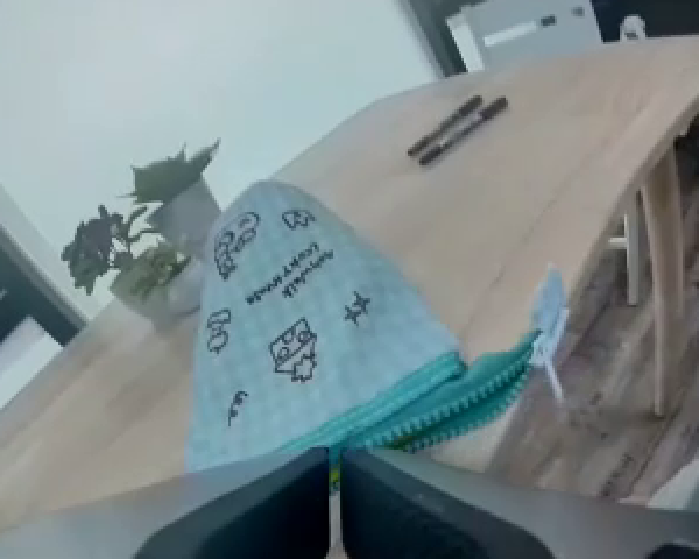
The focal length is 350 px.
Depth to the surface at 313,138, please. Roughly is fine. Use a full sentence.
The camera is separated from the surface at 313,138 by 117 cm.

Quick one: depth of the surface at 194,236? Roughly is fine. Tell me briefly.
The surface at 194,236 sits 45 cm from the camera.

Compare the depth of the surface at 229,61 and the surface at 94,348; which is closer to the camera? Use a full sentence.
Between the surface at 94,348 and the surface at 229,61, the nearer to the camera turns out to be the surface at 94,348.

